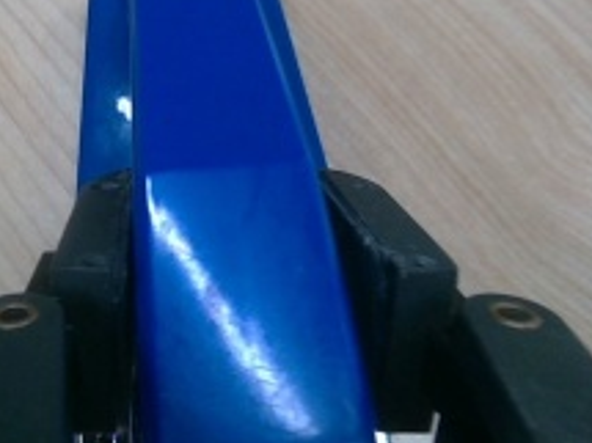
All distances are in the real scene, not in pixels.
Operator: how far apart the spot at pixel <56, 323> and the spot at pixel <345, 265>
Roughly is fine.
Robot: around 4 centimetres
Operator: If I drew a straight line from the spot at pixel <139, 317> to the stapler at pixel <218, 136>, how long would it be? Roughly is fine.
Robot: around 3 centimetres
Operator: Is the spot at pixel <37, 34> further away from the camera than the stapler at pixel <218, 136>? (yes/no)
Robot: yes
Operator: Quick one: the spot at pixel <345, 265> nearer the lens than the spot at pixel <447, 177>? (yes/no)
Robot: yes
